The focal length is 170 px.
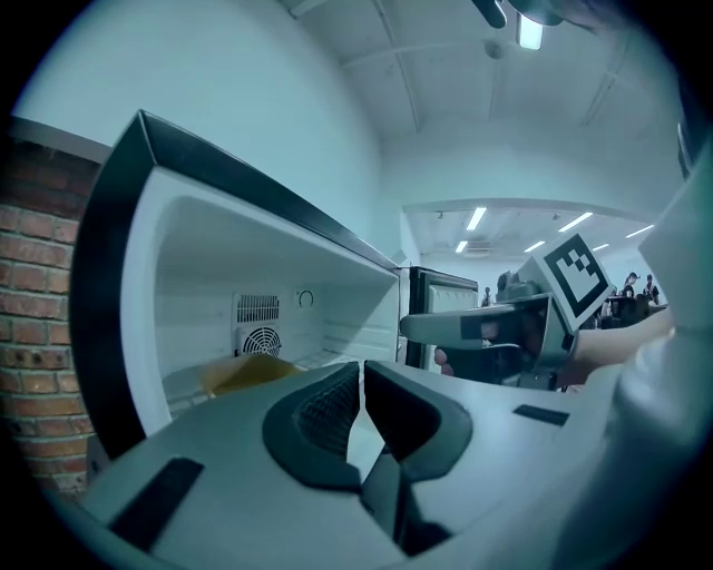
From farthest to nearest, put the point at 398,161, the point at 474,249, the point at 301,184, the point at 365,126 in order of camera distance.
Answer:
the point at 474,249, the point at 398,161, the point at 365,126, the point at 301,184

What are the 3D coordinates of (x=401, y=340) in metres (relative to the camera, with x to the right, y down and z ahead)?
(0.097, 0.129, 0.360)

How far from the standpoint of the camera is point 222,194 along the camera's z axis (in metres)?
0.060

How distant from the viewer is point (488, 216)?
3.112 meters

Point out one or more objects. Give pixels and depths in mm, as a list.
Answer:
- round fan grille (259,342): 273 mm
- container (251,371): 220 mm

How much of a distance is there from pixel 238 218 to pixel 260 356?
25.2cm

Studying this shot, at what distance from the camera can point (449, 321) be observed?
13.1 centimetres

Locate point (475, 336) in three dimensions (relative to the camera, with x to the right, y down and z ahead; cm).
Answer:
(9.5, 4.4, 11.8)

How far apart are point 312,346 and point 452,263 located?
18.703 ft

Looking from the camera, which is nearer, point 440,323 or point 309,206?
point 309,206

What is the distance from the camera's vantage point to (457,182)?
1427 mm

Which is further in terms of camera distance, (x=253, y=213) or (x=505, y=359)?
(x=505, y=359)

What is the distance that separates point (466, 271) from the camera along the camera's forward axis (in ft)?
16.037

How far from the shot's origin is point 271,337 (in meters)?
0.299

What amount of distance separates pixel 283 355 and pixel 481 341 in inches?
13.60

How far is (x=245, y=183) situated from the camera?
0.227 ft

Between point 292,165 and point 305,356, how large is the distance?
2.270 feet

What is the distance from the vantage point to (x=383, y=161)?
1.735m
